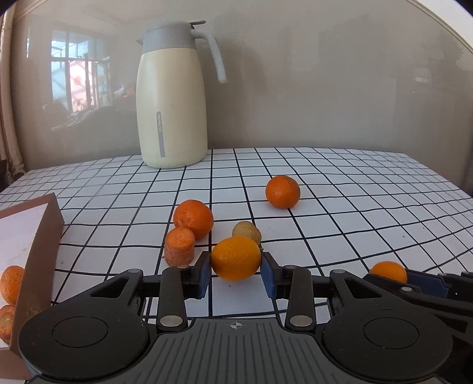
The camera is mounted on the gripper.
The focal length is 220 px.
For someone being photographed and looking back at this camera, is the brown box seen at (48,247) on their left or right?
Right.

From the camera's view, to catch the cream thermal jug before it topples sideways into the mandarin seen at (283,191), put the support on its right or left side?
Right.

If the mandarin seen at (283,191) tows the cream thermal jug behind it, which way is the pair heading in the image, right or left?
Right.

Would turning the camera right swing it toward or away from the brown box seen at (48,247)?
Away from.

